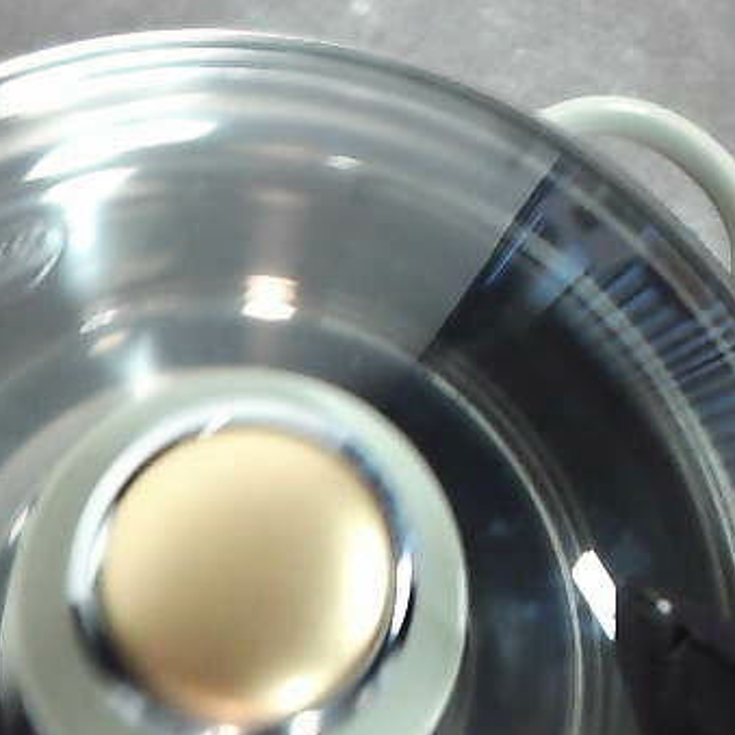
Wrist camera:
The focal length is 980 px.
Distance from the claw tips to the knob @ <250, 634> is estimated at 0.4 inches.
